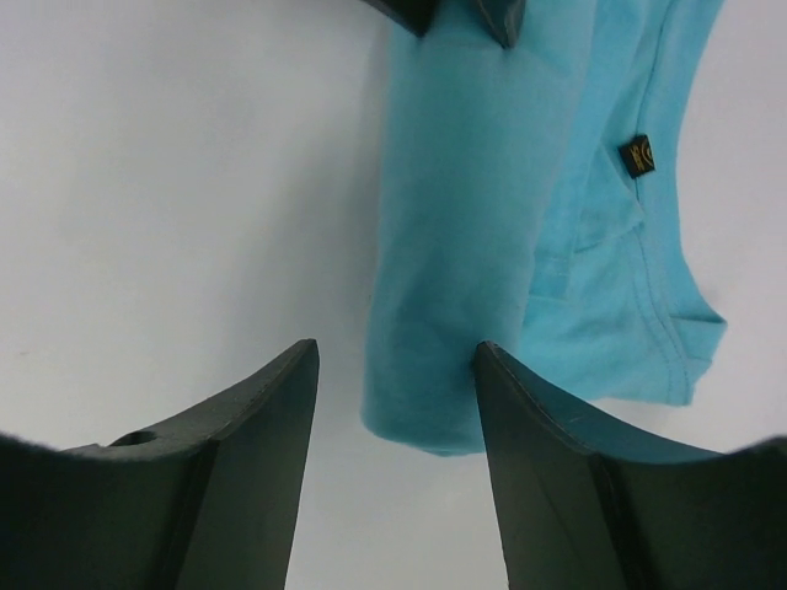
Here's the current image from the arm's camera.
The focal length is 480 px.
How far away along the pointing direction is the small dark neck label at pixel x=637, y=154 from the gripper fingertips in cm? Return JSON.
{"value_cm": 10.5}
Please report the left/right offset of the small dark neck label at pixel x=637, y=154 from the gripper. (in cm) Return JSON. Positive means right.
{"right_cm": 11.0}
